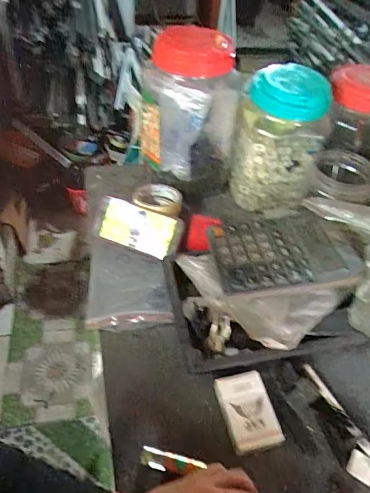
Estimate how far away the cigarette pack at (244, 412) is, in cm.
51.4
